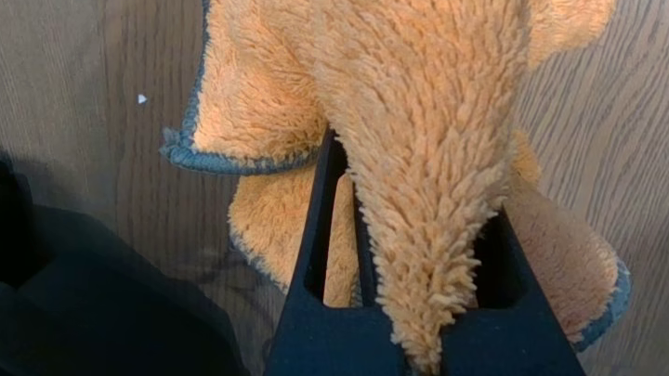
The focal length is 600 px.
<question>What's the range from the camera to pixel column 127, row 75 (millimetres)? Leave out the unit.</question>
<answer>427</answer>
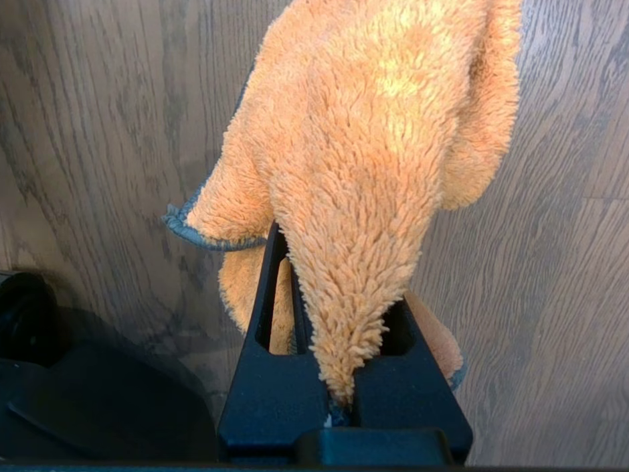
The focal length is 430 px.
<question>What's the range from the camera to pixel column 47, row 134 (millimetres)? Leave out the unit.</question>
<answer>412</answer>
